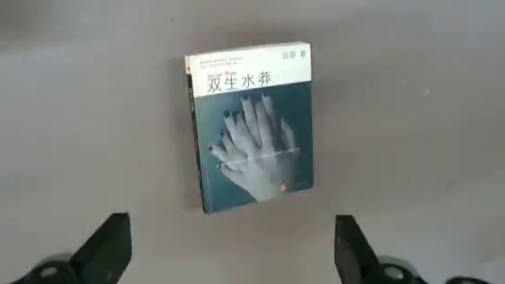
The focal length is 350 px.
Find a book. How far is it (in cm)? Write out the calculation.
Pixel: (250, 92)
Opposite edges: (247, 48), (264, 200)
Size in the image = sqrt((264 - 247)**2 + (200 - 48)**2) = 153 px
Physical size ~ 21.2 cm
Depth = focal length * physical size / size in the image = 350 * 21.2 / 153 = 48.5 cm
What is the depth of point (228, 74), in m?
0.43
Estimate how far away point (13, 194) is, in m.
0.44
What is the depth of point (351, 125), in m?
0.52
